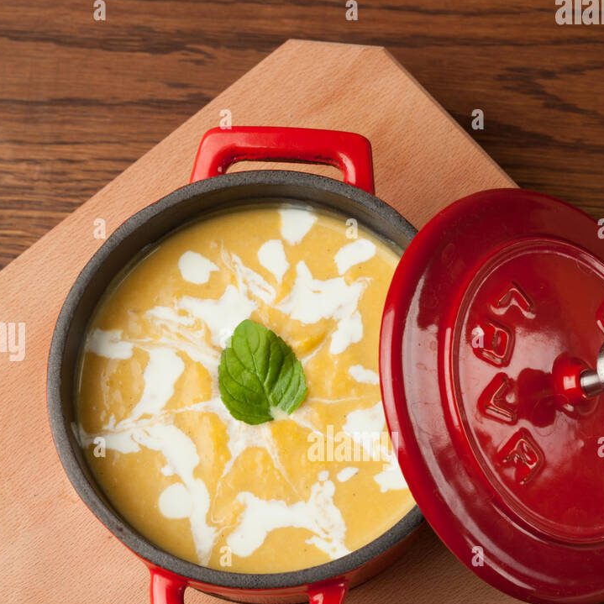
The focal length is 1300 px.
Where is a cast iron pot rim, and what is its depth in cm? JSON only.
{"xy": [65, 423], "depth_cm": 37.5}
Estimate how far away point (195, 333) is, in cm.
40.8
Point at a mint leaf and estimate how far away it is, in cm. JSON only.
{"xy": [260, 375], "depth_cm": 39.5}
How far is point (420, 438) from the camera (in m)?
0.355
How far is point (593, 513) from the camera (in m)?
0.370
